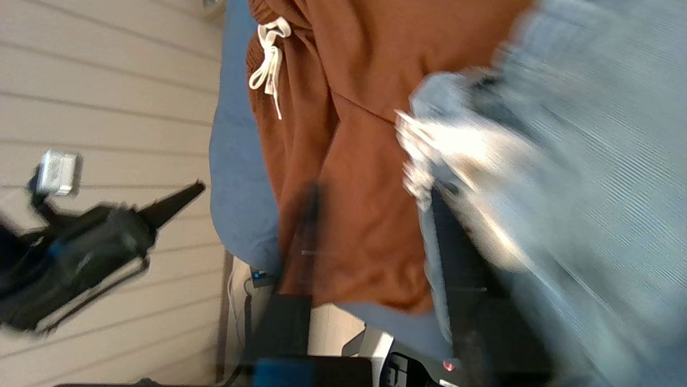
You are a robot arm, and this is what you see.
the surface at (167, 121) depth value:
118 centimeters
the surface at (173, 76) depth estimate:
117 centimeters
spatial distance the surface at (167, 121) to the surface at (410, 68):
108 centimeters
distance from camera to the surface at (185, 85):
121 centimeters
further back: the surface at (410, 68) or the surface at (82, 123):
the surface at (82, 123)
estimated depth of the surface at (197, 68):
124 centimeters
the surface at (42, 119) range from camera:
91 centimeters
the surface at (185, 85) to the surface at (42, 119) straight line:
43 centimeters
